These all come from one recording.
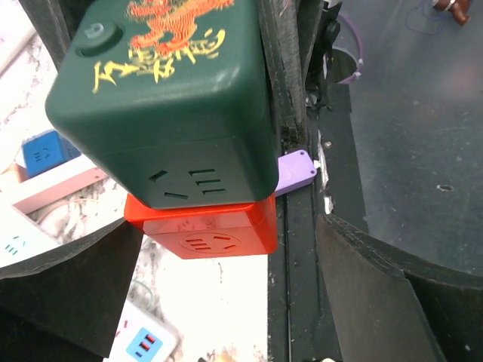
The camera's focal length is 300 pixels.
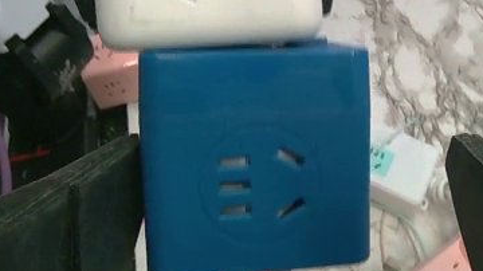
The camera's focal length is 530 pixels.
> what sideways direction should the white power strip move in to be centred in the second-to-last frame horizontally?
Right.
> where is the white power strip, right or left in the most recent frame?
Right.
